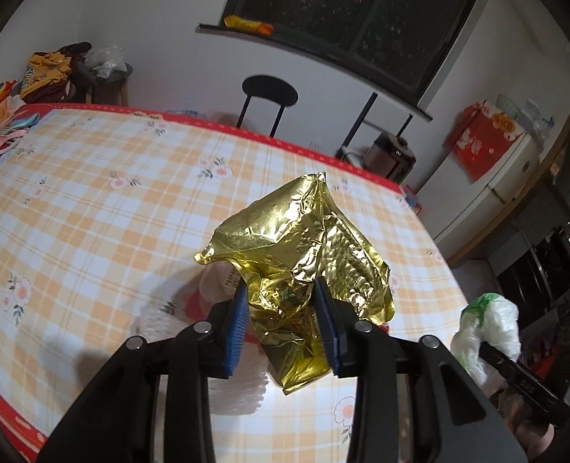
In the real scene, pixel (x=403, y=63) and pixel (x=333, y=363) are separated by 68.4 inches, point to point.
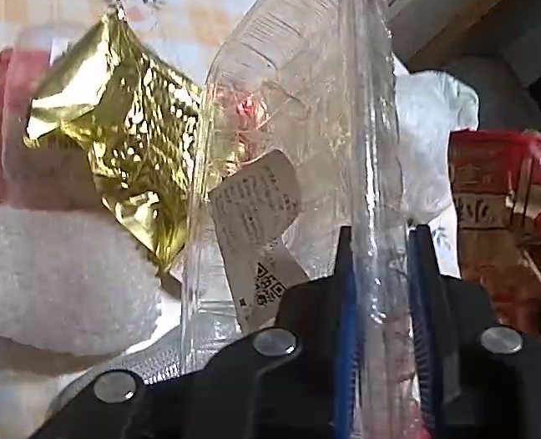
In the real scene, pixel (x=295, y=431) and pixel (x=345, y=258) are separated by 1.6 inches, point to point.
